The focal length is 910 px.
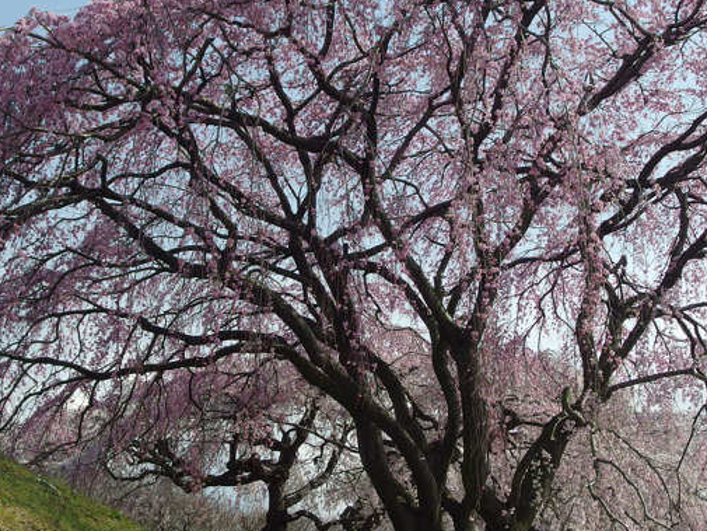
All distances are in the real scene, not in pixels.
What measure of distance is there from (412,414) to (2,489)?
530cm

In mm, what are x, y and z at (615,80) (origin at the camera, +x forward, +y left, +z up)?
(10487, -3050, 2150)

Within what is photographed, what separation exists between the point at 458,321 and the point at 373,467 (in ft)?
6.88

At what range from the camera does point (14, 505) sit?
28.3ft

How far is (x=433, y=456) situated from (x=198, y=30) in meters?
6.00

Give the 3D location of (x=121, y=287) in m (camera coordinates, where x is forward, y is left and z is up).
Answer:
(11.43, 2.80, -0.28)

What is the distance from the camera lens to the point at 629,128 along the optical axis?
39.4 ft

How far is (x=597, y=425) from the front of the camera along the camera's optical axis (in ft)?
34.2

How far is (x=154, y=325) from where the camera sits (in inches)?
448

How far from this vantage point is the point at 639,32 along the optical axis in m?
10.8

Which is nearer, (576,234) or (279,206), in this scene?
(576,234)

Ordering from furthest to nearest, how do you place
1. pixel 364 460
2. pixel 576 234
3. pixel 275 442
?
pixel 275 442, pixel 364 460, pixel 576 234

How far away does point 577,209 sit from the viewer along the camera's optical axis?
902cm

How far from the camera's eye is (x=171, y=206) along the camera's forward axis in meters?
10.6

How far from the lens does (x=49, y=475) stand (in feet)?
46.5

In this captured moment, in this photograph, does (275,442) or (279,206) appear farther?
(275,442)

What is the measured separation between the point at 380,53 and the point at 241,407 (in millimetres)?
7067

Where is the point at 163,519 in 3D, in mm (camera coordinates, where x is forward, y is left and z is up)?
(22160, 4524, -6082)

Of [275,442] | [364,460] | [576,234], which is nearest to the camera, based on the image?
[576,234]

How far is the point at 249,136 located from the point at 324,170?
0.94 meters

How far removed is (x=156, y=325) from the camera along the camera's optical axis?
11.5 meters

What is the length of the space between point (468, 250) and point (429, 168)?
3.49m
